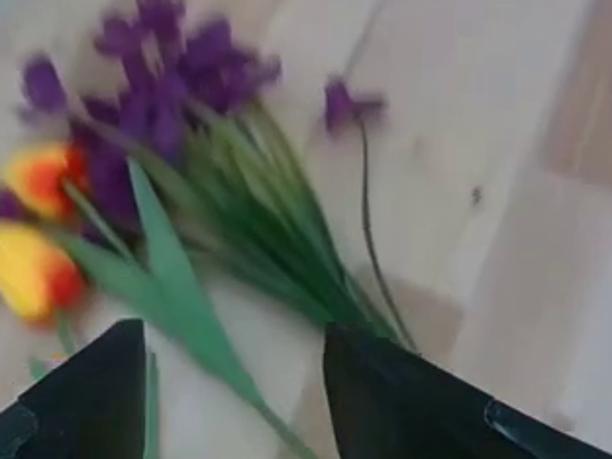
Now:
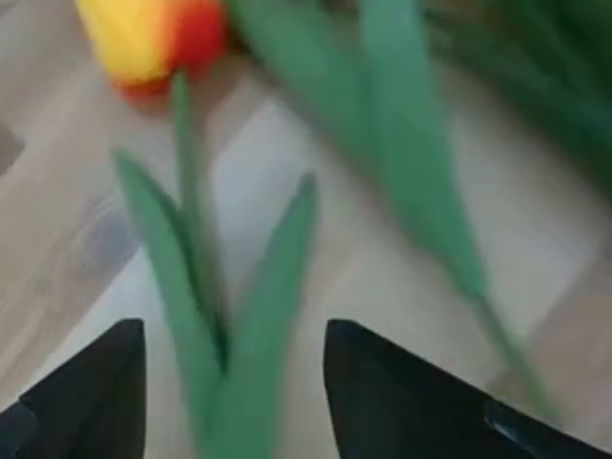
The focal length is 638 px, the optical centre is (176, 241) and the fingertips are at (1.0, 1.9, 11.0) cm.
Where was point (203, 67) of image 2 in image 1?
[69, 299]
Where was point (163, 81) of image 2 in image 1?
[49, 313]
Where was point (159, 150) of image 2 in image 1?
[55, 351]
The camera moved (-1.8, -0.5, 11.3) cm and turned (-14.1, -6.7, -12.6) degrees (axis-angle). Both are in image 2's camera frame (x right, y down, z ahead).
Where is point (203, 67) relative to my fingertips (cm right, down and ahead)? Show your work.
Match in image 1: (69, 299)
Lens distortion: small
With the camera's turn undone = (69, 299) rotated by (14.1, 6.7, 12.6) degrees = (151, 126)
Shift in y = 126 - 67 = 59 px
Pixels from centre = 126 - 241 = -115 px
Depth = (focal length * move down - pixels from centre * move ahead) / shift = (638 * (-0.5) - (-115) * 11.3) / 59 = (-319 - (-1299.5)) / 59 = 980.5 / 59 = 16.6 cm
Right of the camera = (x - centre x) * depth / focal length = (203 - 176) * 16.6 / 638 = 0.7 cm
Down from the camera = (y - centre y) * depth / focal length = (67 - 241) * 16.6 / 638 = -4.5 cm
Offset = (right, down, depth) - fingertips = (0.7, -4.5, 16.6) - (1.0, 1.9, 11.0) = (-0.3, -6.4, 5.6) cm
Between the fingers? no
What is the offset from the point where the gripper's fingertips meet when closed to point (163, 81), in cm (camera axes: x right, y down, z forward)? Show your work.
Match in image 1: (49, 313)
Lens distortion: small
With the camera's turn undone = (49, 313) rotated by (14.1, 6.7, 12.6) degrees = (129, 135)
Shift in y = 135 - 81 = 54 px
Pixels from centre = 135 - 241 = -106 px
Depth = (focal length * move down - pixels from centre * move ahead) / shift = (638 * (-0.5) - (-106) * 11.3) / 54 = (-319 - (-1197.8)) / 54 = 878.8 / 54 = 16.3 cm
Right of the camera = (x - centre x) * depth / focal length = (163 - 176) * 16.3 / 638 = -0.3 cm
Down from the camera = (y - centre y) * depth / focal length = (81 - 241) * 16.3 / 638 = -4.1 cm
Offset = (right, down, depth) - fingertips = (-0.3, -4.1, 16.3) - (1.0, 1.9, 11.0) = (-1.3, -6.0, 5.3) cm
Between the fingers? no
